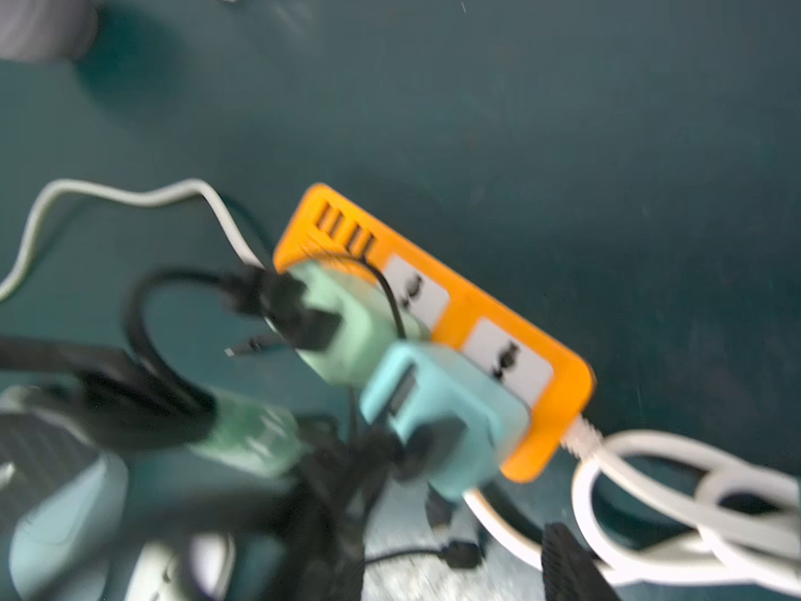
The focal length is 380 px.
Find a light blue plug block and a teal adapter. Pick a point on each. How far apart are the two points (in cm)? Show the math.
Light blue plug block: pixel (454, 389), depth ≈ 10.6 cm
Teal adapter: pixel (338, 292), depth ≈ 12.6 cm
Difference in the image plane ≈ 4.7 cm
Depth difference = 12.6 − 10.6 = 2.0 cm
Distance = √(difference in the image plane² + depth difference²) = √(4.7² + 2.0²) = 5.1 cm
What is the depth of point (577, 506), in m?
0.151
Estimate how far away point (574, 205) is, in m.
0.179
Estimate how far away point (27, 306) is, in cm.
34.7
